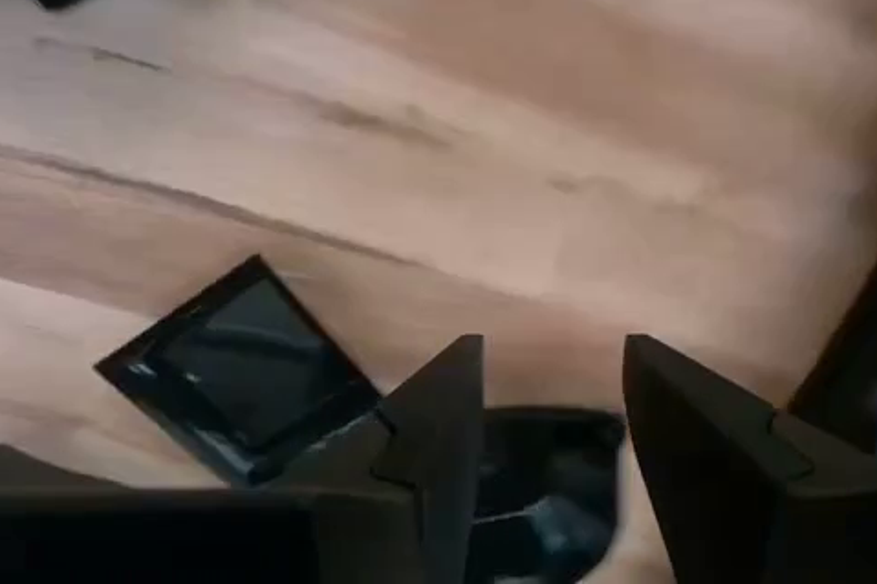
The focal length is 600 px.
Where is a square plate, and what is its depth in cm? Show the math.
Location: (248, 365)
Opposite edges: (174, 437), (314, 318)
Size in pixels = sqrt((314 - 174)^2 + (437 - 318)^2) = 184 px
True size: about 6.1 cm
Depth = focal length * true size / size in pixels = 600 * 6.1 / 184 = 19.9 cm
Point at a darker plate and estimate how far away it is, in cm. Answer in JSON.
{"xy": [539, 464], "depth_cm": 20.9}
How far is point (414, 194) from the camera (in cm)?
17.7
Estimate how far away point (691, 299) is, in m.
0.196
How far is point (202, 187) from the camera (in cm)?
17.1
